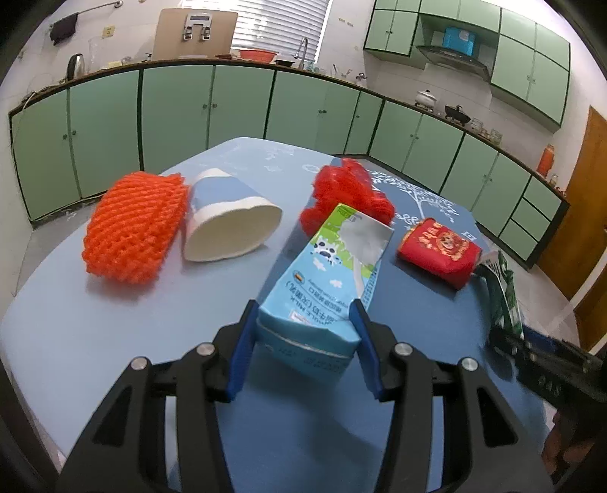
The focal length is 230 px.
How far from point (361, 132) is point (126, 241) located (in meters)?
2.487

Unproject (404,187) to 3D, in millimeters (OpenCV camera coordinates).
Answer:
(191, -119, 412)

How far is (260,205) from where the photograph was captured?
0.177m

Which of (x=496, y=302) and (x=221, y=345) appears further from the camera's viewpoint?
(x=496, y=302)

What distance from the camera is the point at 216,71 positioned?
1007 millimetres

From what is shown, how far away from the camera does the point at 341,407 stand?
0.112m

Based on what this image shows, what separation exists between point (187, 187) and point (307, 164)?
248 millimetres

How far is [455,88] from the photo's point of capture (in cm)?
176.7

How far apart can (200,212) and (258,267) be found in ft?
0.213

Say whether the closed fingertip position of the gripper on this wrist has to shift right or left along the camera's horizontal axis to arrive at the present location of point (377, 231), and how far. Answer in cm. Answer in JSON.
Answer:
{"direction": "right", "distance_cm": 5.1}

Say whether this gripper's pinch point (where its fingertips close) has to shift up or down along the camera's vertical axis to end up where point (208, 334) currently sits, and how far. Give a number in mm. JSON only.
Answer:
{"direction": "down", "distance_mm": 19}

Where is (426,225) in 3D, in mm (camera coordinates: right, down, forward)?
(140, -28, 244)

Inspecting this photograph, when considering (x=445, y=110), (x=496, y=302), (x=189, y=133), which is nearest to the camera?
(x=496, y=302)

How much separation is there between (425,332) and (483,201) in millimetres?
2180

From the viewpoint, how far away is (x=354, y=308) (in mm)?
112

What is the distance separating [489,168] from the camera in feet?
4.890

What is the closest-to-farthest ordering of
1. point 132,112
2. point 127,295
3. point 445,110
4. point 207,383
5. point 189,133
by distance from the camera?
1. point 207,383
2. point 127,295
3. point 132,112
4. point 189,133
5. point 445,110

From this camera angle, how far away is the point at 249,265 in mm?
187

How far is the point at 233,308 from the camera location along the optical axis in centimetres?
15.3

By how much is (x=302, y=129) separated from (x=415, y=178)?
1.254m

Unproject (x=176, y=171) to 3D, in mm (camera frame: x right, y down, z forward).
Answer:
(-198, -119, 303)

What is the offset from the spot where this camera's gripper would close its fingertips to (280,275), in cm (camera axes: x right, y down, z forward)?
(-2.0, -1.4, 5.6)

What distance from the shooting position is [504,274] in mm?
176

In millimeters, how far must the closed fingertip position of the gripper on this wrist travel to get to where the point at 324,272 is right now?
26

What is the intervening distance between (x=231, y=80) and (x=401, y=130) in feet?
5.710

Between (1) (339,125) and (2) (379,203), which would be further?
(1) (339,125)

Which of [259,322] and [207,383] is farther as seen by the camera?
[259,322]
